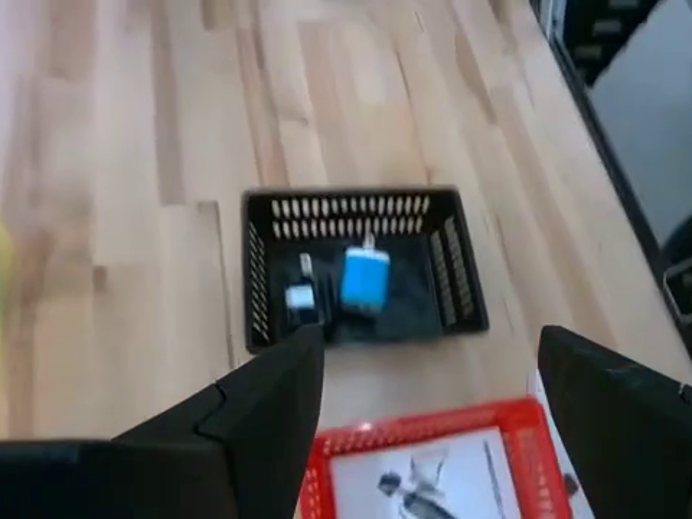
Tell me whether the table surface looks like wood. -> Yes, it does.
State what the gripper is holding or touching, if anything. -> Nothing that can be seen.
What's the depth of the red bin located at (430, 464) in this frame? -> ~11.8 inches
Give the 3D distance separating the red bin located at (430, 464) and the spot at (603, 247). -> ~10.4 inches
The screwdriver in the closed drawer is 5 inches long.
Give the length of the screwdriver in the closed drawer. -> 5 inches
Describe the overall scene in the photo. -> A light wooden tabletop is seen from above, with dark gripper fingers reaching in from the bottom corners. A black basket on the table holds a blue object and a smaller dark object with a pale patch, and a red basket near the bottom edge has a printed picture in it.
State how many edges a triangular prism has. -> A triangular prism has nine edges.
